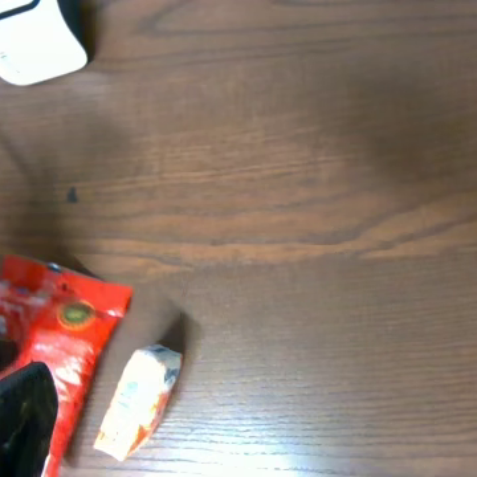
Q1. How much space is there between your fingertips and the red packet at (60,309)? (in inches)
A1. The distance from the fingertips to the red packet at (60,309) is 12.3 in.

